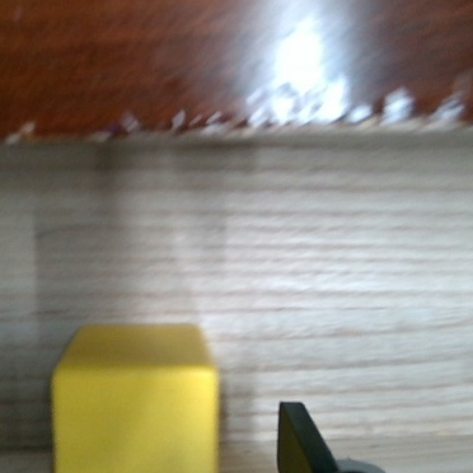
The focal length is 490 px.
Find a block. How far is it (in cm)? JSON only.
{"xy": [135, 388], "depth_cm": 15.3}
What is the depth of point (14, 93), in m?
0.10
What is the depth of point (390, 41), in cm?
10.4
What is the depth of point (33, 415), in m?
0.20
